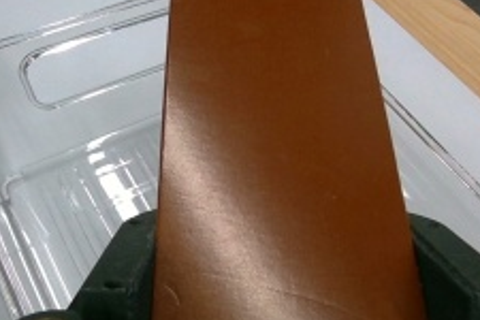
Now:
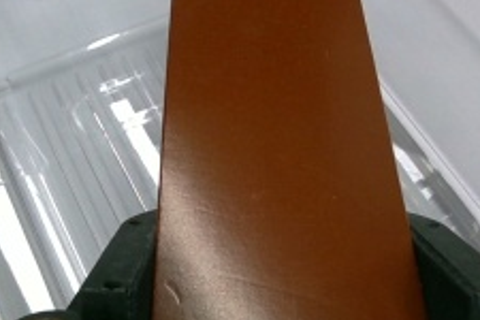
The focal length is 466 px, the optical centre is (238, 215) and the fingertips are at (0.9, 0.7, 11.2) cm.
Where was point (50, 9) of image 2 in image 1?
[57, 121]
